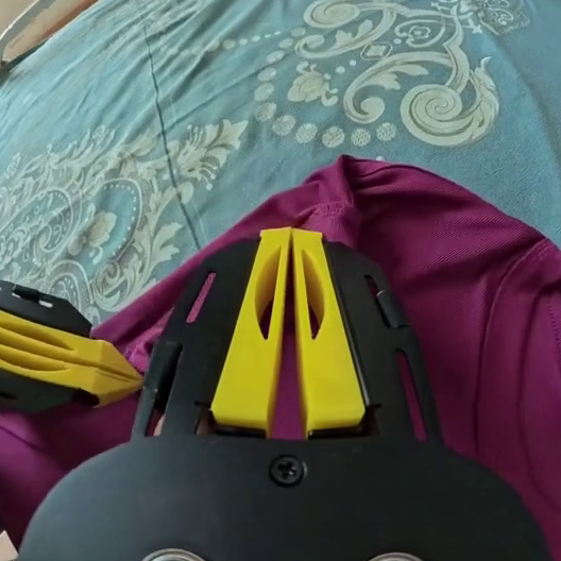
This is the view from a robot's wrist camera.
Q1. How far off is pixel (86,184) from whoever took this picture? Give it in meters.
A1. It's about 0.229 m away.

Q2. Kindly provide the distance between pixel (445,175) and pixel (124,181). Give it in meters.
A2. Roughly 0.239 m in a straight line.

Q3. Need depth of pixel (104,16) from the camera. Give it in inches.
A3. It's 12.5 in away.

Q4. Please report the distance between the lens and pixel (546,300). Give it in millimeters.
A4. Somewhere near 124 mm.

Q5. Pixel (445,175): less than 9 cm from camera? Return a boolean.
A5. False

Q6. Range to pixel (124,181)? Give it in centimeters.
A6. Around 21.8 cm.

